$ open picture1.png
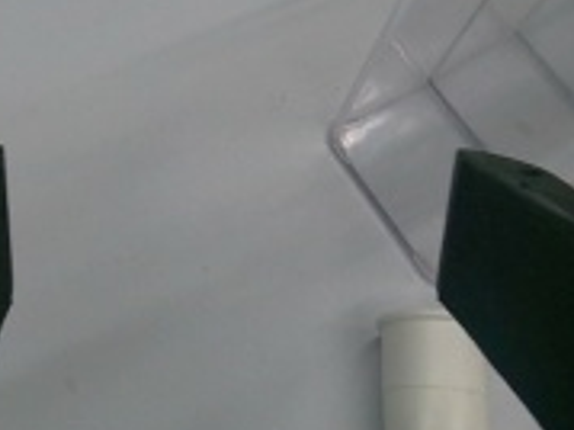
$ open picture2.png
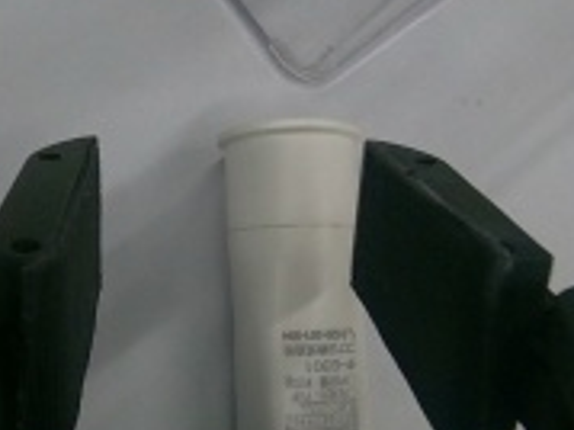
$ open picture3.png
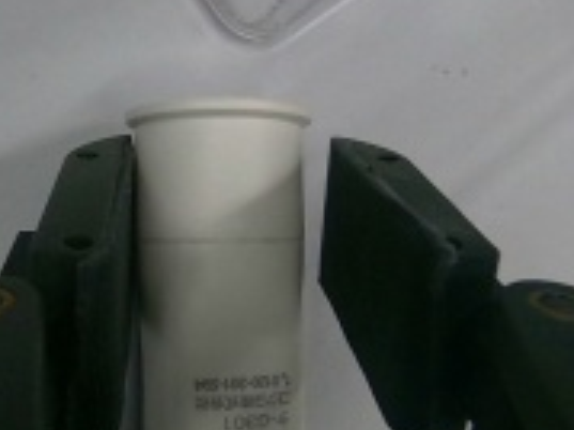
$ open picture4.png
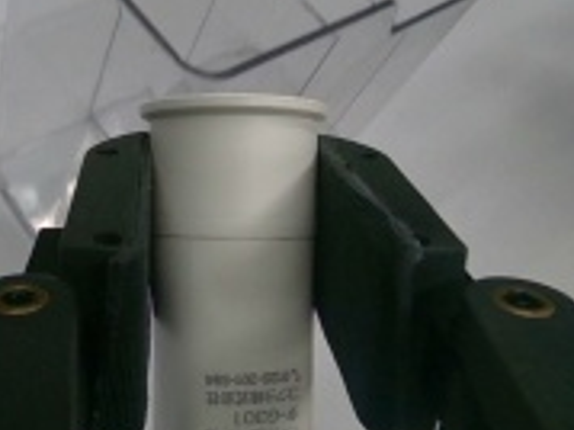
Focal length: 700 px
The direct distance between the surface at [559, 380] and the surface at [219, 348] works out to 4.3 cm.
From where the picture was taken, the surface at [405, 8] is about 22.3 cm away.
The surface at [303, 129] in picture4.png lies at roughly 9.7 cm from the camera.
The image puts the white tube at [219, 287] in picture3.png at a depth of 8.8 cm.
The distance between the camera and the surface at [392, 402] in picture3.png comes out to 8.5 cm.
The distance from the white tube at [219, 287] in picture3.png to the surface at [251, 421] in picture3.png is 1.7 cm.
